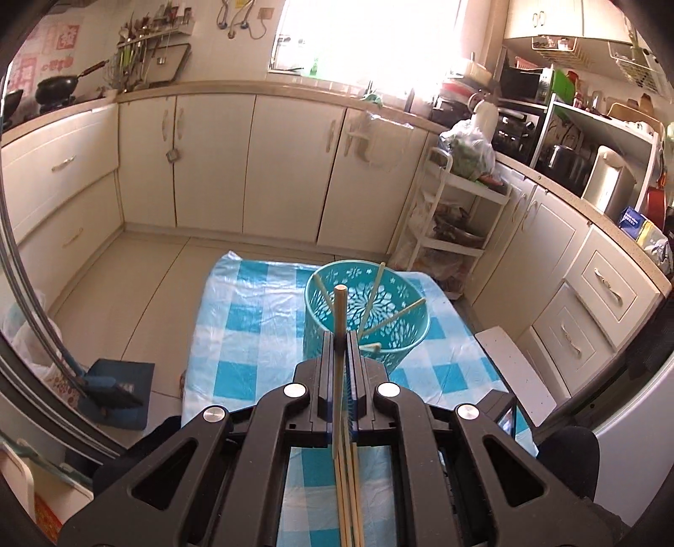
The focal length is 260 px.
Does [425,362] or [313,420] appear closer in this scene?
[313,420]

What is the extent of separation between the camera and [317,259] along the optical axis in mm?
1299

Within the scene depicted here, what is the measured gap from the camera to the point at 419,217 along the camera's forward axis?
40.39 inches

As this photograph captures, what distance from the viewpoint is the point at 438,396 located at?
0.345 meters

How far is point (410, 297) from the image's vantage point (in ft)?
0.961

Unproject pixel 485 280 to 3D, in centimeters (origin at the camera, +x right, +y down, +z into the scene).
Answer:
(69.7, 3.4, 106.1)

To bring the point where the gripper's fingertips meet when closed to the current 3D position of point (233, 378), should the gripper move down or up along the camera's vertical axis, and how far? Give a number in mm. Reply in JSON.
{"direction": "down", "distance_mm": 105}

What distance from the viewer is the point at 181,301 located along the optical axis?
0.894m

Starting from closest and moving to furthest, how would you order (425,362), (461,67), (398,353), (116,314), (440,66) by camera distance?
(398,353)
(425,362)
(116,314)
(461,67)
(440,66)

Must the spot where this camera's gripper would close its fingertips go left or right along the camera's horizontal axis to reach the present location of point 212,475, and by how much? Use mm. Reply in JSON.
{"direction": "left", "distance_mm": 30}

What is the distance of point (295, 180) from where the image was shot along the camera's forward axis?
106.7 centimetres

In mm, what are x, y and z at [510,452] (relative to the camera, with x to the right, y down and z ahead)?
(45, 46, 43)

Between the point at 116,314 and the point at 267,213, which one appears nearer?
the point at 116,314

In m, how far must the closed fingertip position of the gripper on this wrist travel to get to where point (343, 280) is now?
0.183

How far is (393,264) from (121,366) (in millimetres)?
1174

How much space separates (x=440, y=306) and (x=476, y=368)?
162mm

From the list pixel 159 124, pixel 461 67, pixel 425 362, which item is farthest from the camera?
pixel 461 67

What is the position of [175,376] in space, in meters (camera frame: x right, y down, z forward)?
(-0.504, 0.325, 0.660)

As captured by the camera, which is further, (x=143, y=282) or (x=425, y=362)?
(x=143, y=282)

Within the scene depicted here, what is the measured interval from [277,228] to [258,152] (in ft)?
1.258

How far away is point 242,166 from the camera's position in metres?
1.005

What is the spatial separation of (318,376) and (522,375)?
83.4 cm

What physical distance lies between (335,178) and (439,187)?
0.437 meters

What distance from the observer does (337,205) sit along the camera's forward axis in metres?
1.149

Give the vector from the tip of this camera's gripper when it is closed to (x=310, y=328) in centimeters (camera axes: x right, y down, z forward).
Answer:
(-2.3, 1.6, 10.4)

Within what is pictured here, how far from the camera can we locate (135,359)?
2.115 feet

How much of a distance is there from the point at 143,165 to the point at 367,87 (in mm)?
1256
